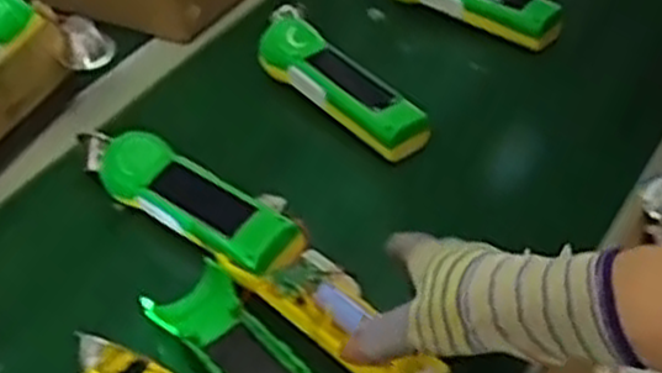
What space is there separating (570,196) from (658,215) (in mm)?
757

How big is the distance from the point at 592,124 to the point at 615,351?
84.9 cm

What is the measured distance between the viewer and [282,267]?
0.598 m

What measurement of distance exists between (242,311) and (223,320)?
13mm

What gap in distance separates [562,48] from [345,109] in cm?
52.7

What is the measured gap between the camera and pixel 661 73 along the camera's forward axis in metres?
1.143

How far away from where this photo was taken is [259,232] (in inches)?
23.55

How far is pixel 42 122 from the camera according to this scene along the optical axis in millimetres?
748

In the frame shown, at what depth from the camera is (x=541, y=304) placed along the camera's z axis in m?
0.424

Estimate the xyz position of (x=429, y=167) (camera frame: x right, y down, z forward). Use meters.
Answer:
(0.104, -0.020, 0.991)

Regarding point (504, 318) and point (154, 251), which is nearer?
point (504, 318)

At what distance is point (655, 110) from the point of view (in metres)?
1.187

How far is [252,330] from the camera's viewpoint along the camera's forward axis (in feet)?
1.899

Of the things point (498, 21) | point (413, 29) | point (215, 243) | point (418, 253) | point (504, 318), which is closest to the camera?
point (504, 318)

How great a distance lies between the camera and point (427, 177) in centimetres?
99.7

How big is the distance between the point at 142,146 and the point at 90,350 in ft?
0.569

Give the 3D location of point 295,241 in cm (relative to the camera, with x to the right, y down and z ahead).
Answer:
(-2.3, 3.5, 60.5)

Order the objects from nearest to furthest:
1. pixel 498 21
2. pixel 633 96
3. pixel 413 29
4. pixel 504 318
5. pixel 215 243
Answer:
pixel 504 318 → pixel 215 243 → pixel 498 21 → pixel 413 29 → pixel 633 96

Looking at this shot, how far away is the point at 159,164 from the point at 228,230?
0.310 feet

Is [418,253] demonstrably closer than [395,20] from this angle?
Yes

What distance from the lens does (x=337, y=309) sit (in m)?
0.569

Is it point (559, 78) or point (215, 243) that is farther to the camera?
point (559, 78)

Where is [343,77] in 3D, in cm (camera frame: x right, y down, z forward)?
(1.0, -9.0, 78.1)
